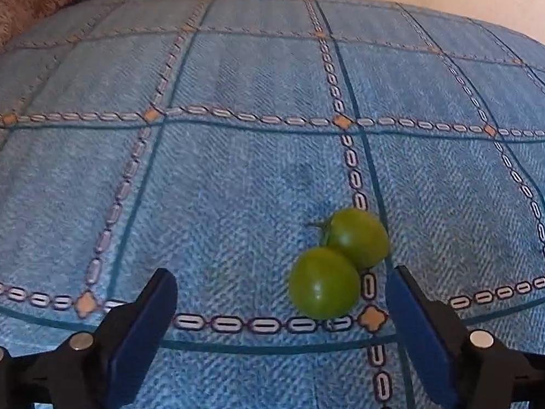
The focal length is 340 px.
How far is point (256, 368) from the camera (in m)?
0.121
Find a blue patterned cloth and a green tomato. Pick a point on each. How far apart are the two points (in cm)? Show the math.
Blue patterned cloth: pixel (179, 133), depth ~ 19.8 cm
Green tomato: pixel (322, 281), depth ~ 12.4 cm
Difference across the image ~ 10.3 cm
Depth difference = 19.8 - 12.4 = 7.4 cm
Distance = sqrt(difference across the image**2 + depth difference**2) = sqrt(10.3**2 + 7.4**2) = 12.7 cm
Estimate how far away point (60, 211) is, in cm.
15.6
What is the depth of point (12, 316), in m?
0.114
